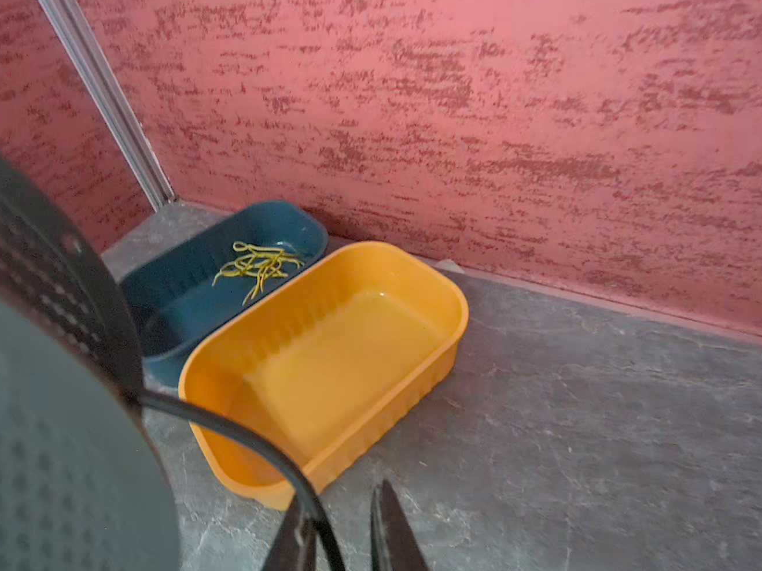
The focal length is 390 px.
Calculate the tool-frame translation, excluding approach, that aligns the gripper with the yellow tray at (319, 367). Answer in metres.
It's 0.015 metres to the left and 0.163 metres down in the gripper's frame.
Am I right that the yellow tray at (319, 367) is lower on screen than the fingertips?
No.
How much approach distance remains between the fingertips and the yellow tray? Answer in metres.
Estimated 0.258 metres.
